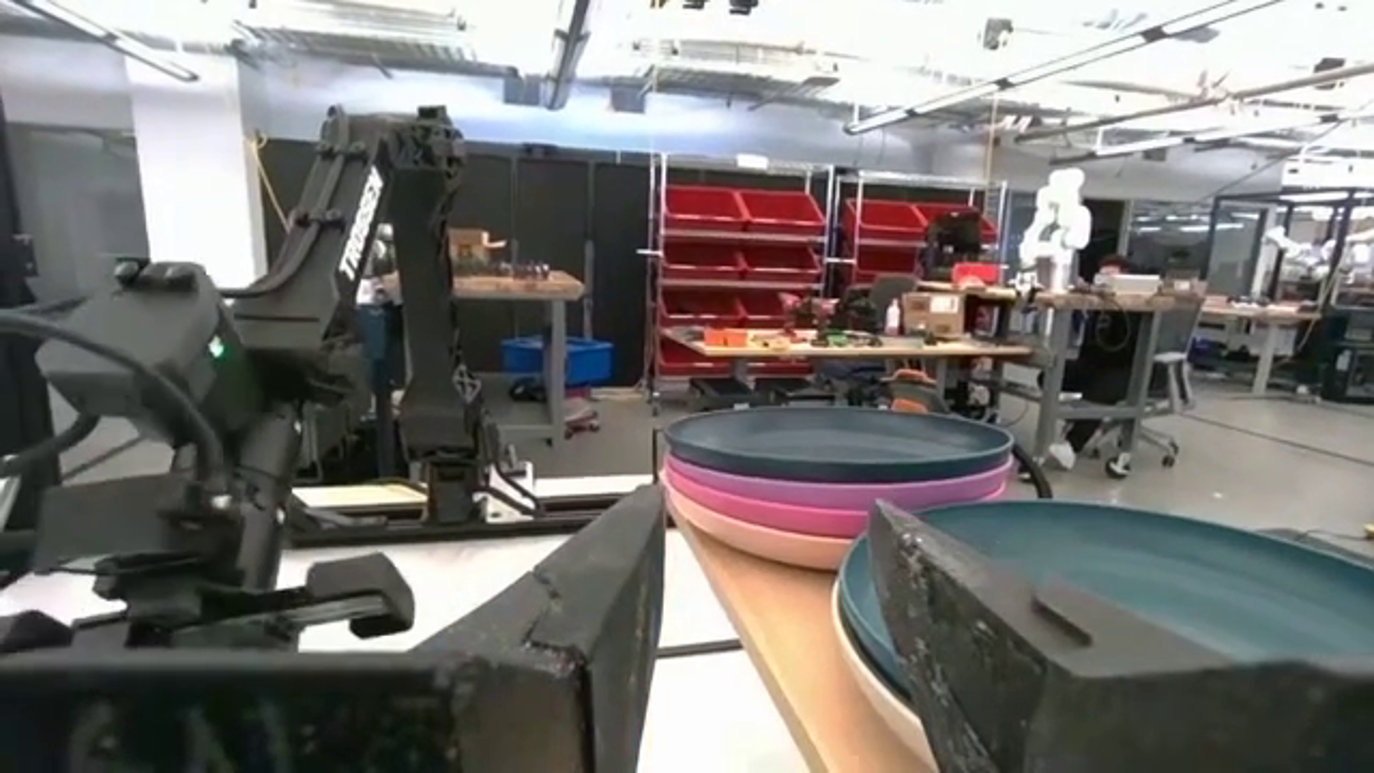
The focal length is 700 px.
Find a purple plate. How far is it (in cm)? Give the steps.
Location: (924, 494)
Endpoints: (689, 480), (1003, 486)
Span in the image = √((1003 − 689)² + (486 − 480)²) = 314 px
Physical span ≈ 15.2 cm
Distance = focal length × physical span / span in the image = 700 × 15.2 / 314 = 33.9 cm
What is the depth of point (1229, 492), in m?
3.103
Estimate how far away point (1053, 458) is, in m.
3.372
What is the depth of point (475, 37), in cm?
418.1
